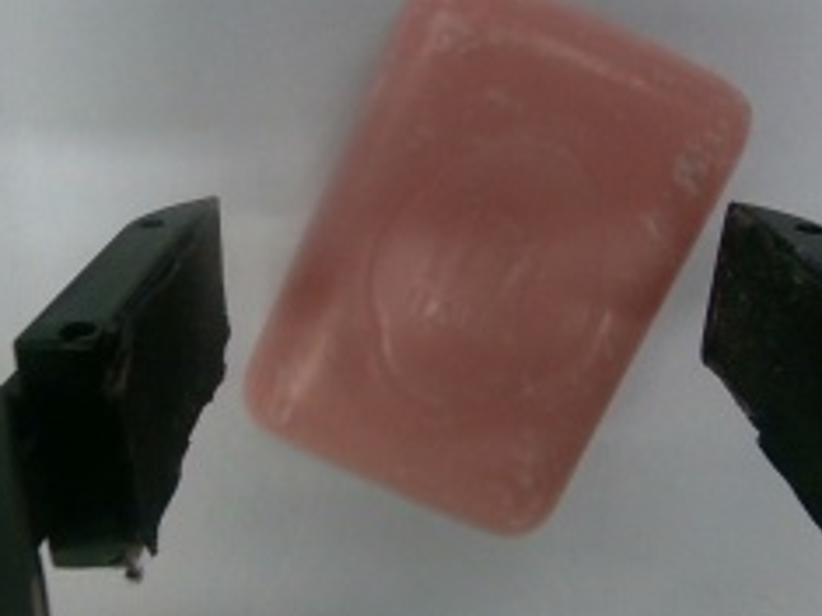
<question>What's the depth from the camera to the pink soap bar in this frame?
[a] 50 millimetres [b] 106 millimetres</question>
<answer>b</answer>
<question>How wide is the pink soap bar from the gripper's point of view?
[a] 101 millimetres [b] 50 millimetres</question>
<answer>b</answer>
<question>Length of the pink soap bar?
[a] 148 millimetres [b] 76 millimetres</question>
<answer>b</answer>
